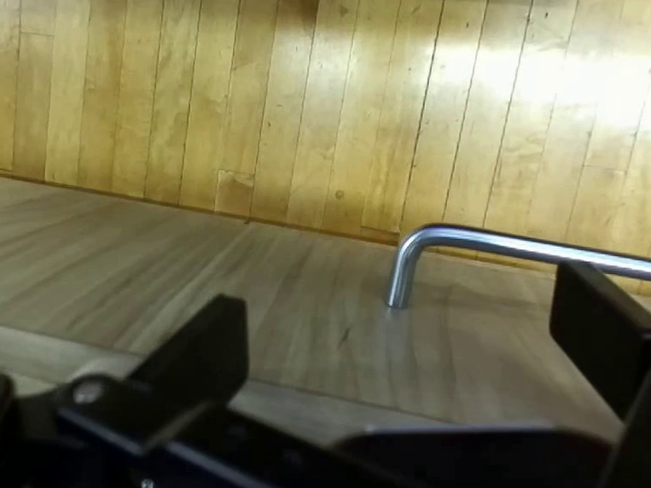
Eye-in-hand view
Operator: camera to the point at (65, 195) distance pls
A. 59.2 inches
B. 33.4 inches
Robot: B
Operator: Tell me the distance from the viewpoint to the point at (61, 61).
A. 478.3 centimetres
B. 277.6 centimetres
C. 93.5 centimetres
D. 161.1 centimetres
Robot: C
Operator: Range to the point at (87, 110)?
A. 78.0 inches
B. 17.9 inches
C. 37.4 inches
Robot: C
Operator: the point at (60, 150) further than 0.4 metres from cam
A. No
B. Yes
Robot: B
